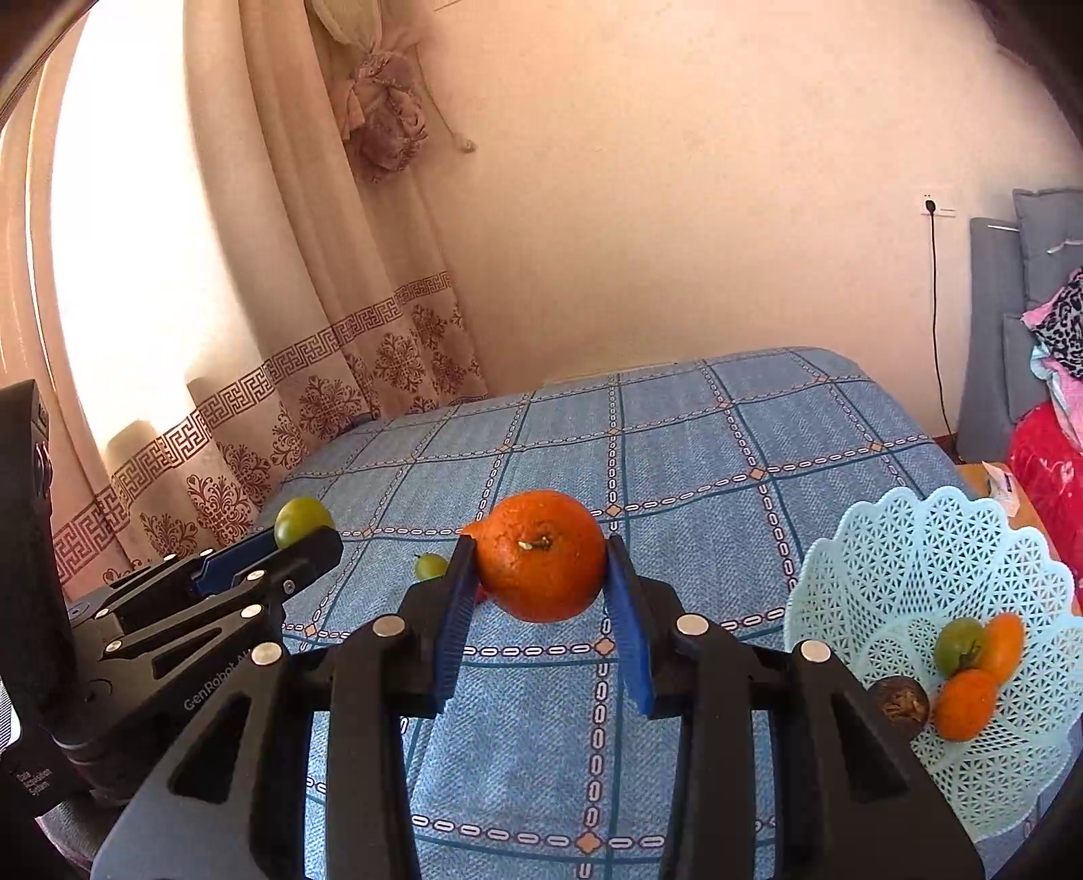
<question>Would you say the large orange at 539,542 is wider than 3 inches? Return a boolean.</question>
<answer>false</answer>
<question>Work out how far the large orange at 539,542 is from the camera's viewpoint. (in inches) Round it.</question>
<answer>4 inches</answer>
